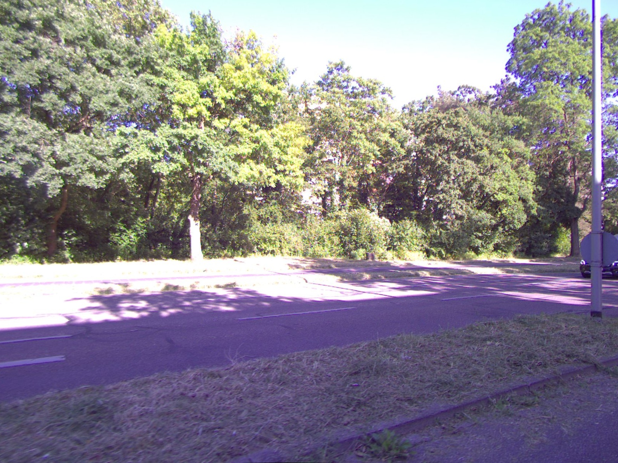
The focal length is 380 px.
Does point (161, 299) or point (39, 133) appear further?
point (39, 133)

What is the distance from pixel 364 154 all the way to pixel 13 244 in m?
24.2

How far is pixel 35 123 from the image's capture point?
13.6 m

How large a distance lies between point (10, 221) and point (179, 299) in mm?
14064

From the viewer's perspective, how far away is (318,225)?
3000 cm

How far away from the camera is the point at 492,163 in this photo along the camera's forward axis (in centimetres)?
3031

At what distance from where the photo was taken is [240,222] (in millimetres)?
29104

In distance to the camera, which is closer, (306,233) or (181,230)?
(181,230)

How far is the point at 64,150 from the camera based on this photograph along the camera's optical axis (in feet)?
44.2

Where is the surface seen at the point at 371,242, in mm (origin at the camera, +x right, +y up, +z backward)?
(4499, -753, -27773)

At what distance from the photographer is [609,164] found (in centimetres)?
3427

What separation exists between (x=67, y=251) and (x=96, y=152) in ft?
26.5

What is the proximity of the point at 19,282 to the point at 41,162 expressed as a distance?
4.60 metres

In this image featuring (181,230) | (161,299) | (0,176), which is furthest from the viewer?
(181,230)

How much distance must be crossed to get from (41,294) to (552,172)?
42.6 metres

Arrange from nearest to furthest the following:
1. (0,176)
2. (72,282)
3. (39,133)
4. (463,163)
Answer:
(72,282), (39,133), (0,176), (463,163)

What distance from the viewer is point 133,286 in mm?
12091

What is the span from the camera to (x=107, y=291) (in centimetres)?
1112

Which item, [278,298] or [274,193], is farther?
[274,193]

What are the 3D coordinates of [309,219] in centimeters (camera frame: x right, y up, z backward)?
(3, 93, -3039)

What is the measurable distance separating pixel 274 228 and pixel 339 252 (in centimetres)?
530

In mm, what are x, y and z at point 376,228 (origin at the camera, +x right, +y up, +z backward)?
(5255, 185, -30099)

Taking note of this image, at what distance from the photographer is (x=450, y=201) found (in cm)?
2953
